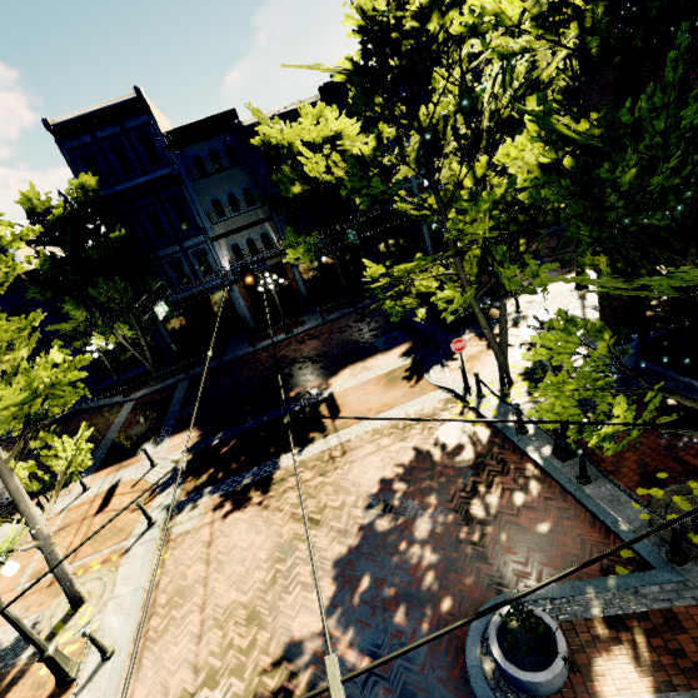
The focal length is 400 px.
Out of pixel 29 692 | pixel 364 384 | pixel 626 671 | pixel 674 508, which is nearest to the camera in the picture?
pixel 626 671

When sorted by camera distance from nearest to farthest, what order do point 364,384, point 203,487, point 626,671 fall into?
point 626,671, point 203,487, point 364,384

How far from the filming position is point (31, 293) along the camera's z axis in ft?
64.8

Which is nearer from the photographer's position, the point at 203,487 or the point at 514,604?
the point at 514,604

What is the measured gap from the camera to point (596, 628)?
6244 millimetres

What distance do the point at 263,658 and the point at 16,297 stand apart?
2516 centimetres

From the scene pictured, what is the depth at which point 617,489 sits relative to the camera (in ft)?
26.7

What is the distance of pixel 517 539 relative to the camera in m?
8.01

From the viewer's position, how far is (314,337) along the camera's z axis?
2171cm

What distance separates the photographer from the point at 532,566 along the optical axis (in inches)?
294

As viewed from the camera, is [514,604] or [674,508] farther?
[674,508]

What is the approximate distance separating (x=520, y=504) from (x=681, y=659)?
3.30m

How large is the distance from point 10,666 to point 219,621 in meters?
5.07

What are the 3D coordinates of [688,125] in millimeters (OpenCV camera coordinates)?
(2496, -1644, 2991)

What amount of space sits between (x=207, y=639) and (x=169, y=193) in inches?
897

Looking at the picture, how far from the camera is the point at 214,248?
24574 mm

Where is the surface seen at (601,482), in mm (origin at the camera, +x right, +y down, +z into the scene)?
(5198, 2747, 8403)

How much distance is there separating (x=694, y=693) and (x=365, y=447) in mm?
7954

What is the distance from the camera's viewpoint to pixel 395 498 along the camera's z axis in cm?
990

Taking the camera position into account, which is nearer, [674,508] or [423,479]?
[674,508]

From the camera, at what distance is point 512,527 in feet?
27.2

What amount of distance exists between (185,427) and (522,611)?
14.5 m

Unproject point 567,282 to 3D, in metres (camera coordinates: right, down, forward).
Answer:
(2.54, -0.78, 4.71)
